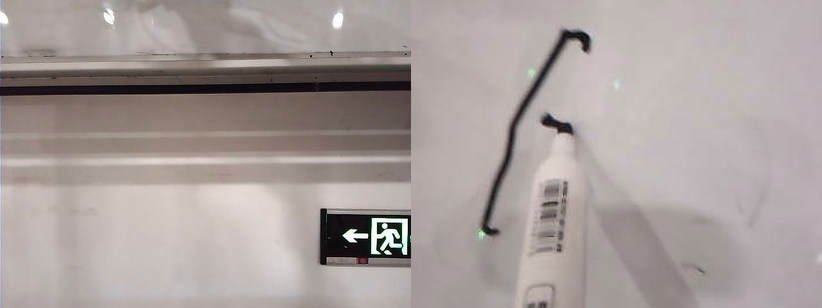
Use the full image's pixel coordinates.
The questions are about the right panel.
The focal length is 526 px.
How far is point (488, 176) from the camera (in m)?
0.177
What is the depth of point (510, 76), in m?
0.164
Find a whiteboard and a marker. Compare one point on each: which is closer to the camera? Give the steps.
Whiteboard: at (812, 71), depth ≈ 13.7 cm
Marker: at (548, 270), depth ≈ 11.2 cm
Comparison: 11.2 < 13.7
Closer: marker
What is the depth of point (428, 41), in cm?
17.0
